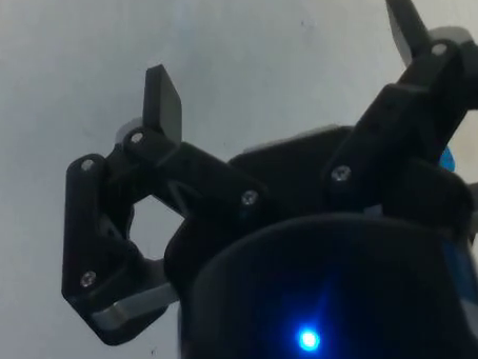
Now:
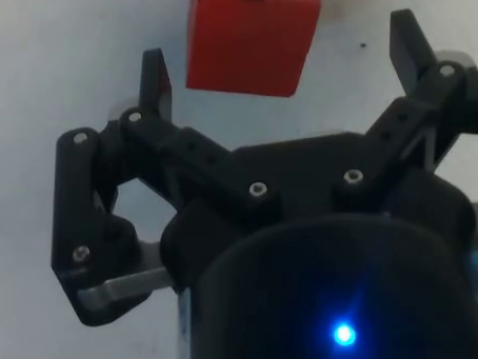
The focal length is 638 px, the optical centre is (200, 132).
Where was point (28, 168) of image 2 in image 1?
[65, 47]
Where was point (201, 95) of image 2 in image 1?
out of view
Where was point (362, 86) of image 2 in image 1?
out of view
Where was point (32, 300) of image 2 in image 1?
[47, 188]
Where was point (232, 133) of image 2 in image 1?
[247, 22]
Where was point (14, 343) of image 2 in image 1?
[23, 236]
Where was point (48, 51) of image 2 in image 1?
out of view
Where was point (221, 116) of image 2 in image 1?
[240, 4]
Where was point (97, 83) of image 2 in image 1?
out of view
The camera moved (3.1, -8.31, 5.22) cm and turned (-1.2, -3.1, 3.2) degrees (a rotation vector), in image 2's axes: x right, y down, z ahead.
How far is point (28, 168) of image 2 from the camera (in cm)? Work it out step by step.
Same point in image 1: (65, 47)
Lens distortion: small
Corrected for the turn = (65, 47) rotated by (1.2, 3.1, -3.2) degrees = (95, 41)
Shift in y = 41 − 168 = -127 px
Pixels from centre = 41 − 132 = -91 px
Depth = (focal length × move down − pixels from centre × move ahead) / shift = (638 × (-8.31) − (-91) × 5.22) / (-127) = (-5301.78 − (-475.02)) / (-127) = -4826.76 / (-127) = 38.0 cm
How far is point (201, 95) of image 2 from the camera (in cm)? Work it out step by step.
Same point in image 1: out of view, so can't triangulate
Depth by eye ≈ 34.1 cm
